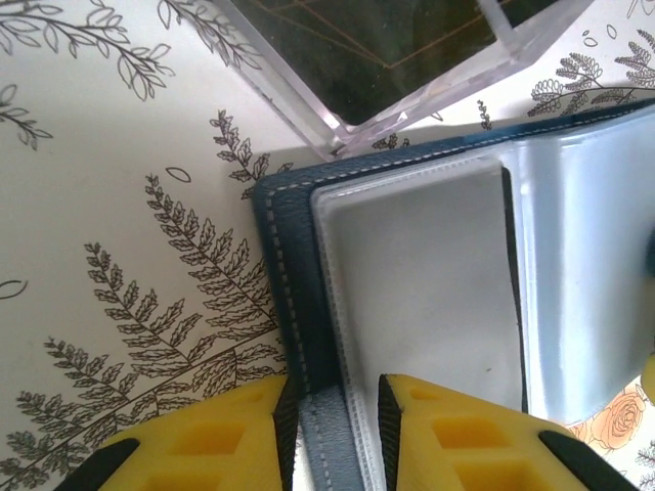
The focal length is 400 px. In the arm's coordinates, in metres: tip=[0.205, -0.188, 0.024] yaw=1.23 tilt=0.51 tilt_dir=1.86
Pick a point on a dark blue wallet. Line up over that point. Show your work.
Dark blue wallet: pixel (282, 194)
Going straight down, the gripper lands at: (329, 381)
Gap right in the image ≈ -0.010 m
Gap up in the image ≈ 0.046 m
Image right, in the arm's axes = (cos(yaw), sin(yaw)) = (cos(1.23), sin(1.23)) = (0.334, 0.942)
Image up, in the arm's axes = (-sin(yaw), cos(yaw)) = (-0.942, 0.334)
Move = gap right × image right + gap up × image up = -0.010 × (0.334, 0.942) + 0.046 × (-0.942, 0.334) = (-0.047, 0.006) m
Goal = tip + move = (0.205, -0.188) + (-0.047, 0.006) = (0.158, -0.182) m
Distance to move = √((-0.047)² + 0.006²) = 0.047 m
Lined up to begin with (within 0.02 m)? 0.047 ≥ 0.02, so no
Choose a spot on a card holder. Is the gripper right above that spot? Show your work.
Card holder: pixel (580, 181)
Going straight down, the gripper lands at: (329, 381)
Gap right in the image ≈ 0.073 m
Gap up in the image ≈ 0.048 m
Image right, in the arm's axes = (cos(yaw), sin(yaw)) = (cos(1.23), sin(1.23)) = (0.334, 0.942)
Image up, in the arm's axes = (-sin(yaw), cos(yaw)) = (-0.942, 0.334)
Move = gap right × image right + gap up × image up = 0.073 × (0.334, 0.942) + 0.048 × (-0.942, 0.334) = (-0.021, 0.085) m
Goal = tip + move = (0.205, -0.188) + (-0.021, 0.085) = (0.184, -0.103) m
Distance to move = √((-0.021)² + 0.085²) = 0.088 m
Lined up (within 0.02 m)? 0.088 ≥ 0.02, so no
